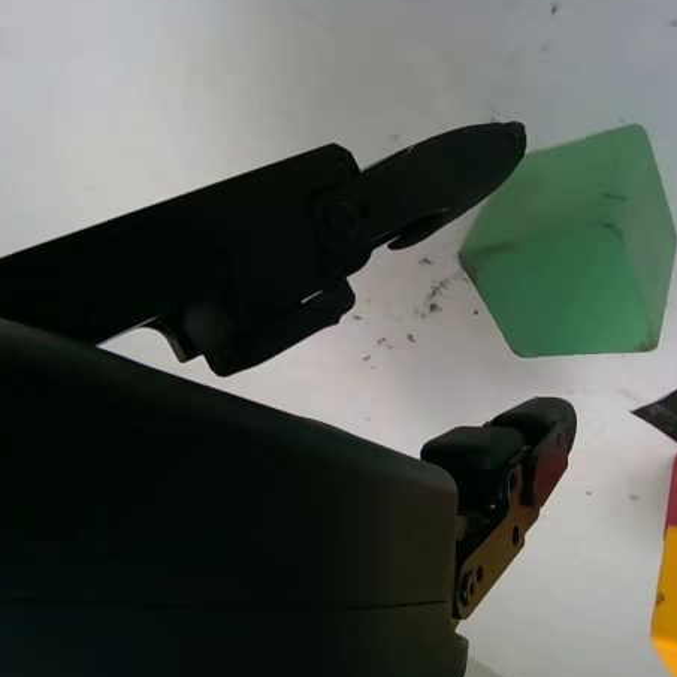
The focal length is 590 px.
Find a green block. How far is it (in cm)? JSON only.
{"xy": [568, 250], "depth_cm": 15.6}
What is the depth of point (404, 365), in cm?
32.4
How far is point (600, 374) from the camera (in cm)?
26.4
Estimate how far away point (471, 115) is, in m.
0.199
